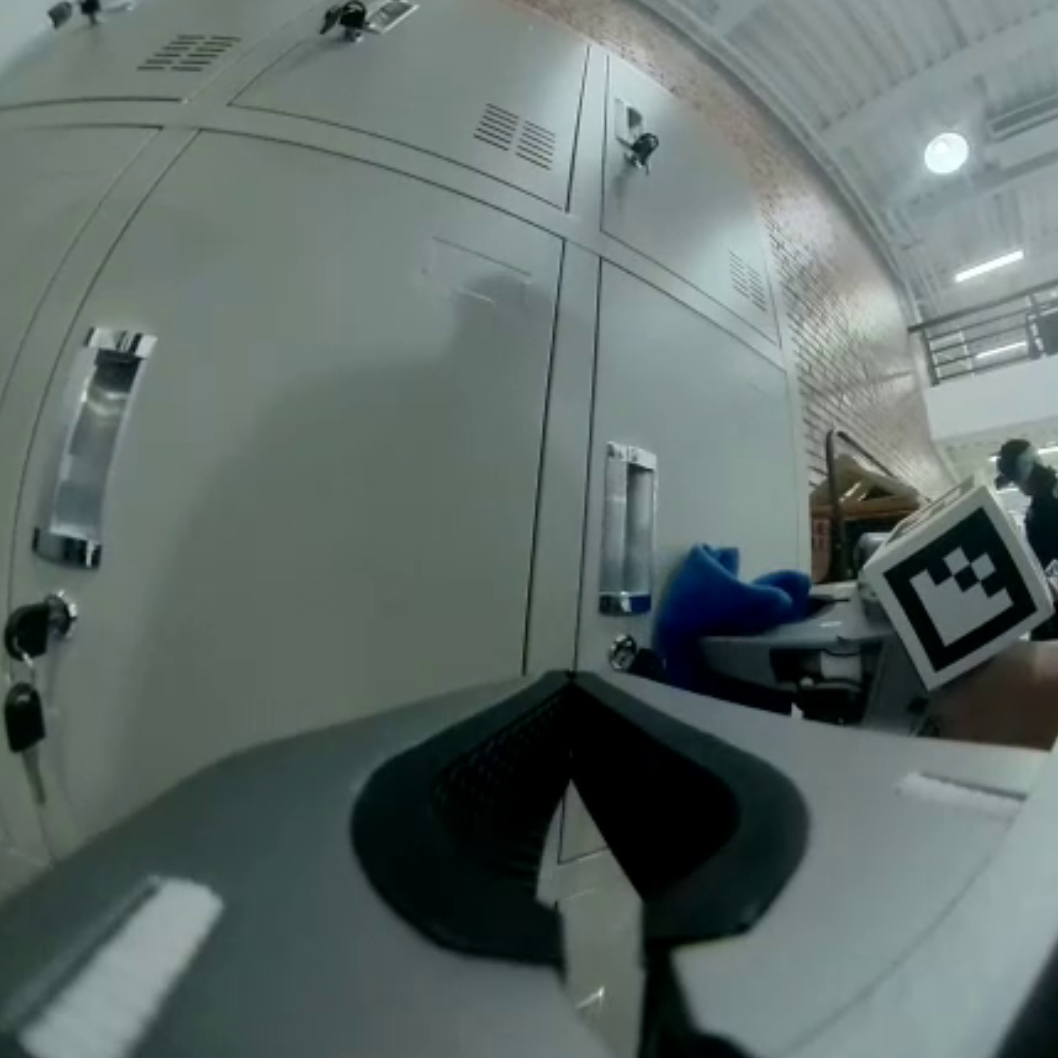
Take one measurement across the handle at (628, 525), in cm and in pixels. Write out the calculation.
Physical size ≈ 10.9 cm
Edges: (623, 616), (633, 446)
Apparent size = √((633 − 623)² + (616 − 446)²) = 170 px
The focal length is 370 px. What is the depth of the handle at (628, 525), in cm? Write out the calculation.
Depth = focal length × physical size / apparent size = 370 × 10.9 / 170 = 23.7 cm
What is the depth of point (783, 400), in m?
0.379
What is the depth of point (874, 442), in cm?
219.7
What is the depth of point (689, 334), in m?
0.295
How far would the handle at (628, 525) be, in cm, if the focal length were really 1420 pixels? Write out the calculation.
Depth = focal length × physical size / apparent size = 1420 × 10.9 / 170 = 91.0 cm
